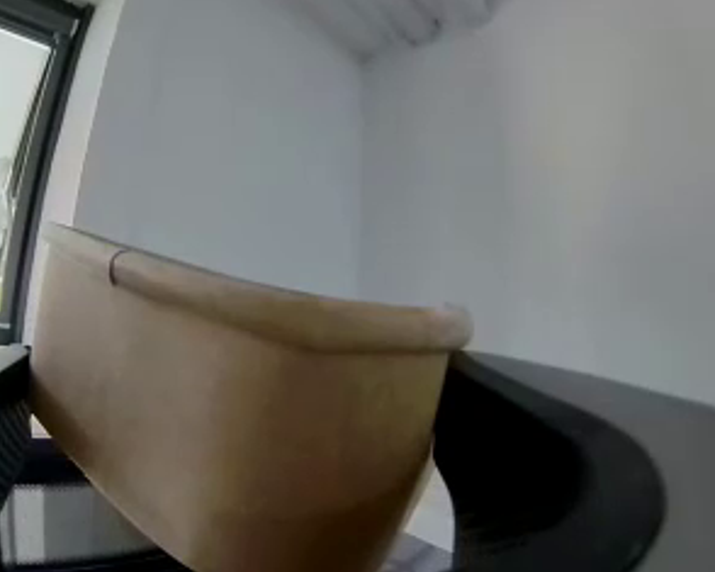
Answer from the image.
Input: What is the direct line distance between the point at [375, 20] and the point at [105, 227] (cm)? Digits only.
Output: 116.4
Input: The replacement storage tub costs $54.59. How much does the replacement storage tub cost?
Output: It costs $54.59.
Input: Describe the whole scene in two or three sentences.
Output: A large tan container with a thick rim fills much of the lower part of the view, seen from low down and close up. A dark gripper-like part is at the lower right, and another dark part is at the left edge. Behind them are plain pale walls, with a dark-framed window at the upper left.
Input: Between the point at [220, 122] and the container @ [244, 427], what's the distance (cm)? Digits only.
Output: 87.7
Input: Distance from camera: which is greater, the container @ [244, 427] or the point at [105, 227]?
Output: point at [105, 227]
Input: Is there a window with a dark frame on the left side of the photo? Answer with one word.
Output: Yes
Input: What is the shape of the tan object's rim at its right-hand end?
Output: It is rounded.
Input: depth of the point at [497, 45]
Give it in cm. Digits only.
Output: 109.9
